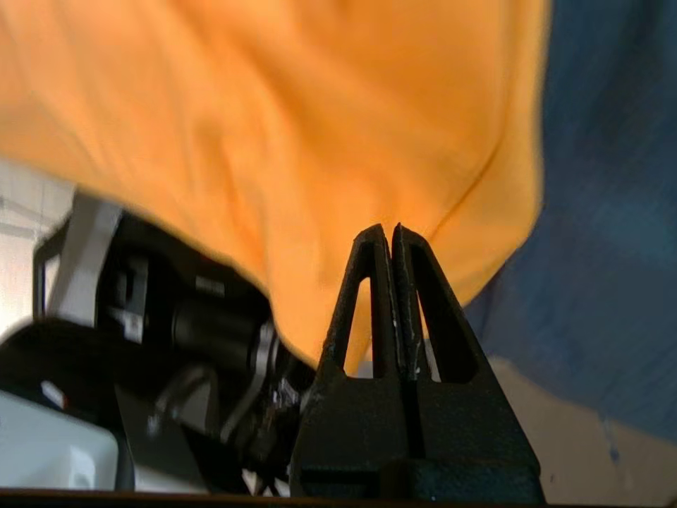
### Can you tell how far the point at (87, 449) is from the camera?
27.8 centimetres

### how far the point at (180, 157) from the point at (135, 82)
2.6 centimetres

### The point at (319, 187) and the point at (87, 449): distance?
24.5 centimetres

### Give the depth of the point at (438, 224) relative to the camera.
13.9 centimetres

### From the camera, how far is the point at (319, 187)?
13.9 centimetres

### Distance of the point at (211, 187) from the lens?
15.1 centimetres

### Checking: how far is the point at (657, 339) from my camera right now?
16.3 centimetres

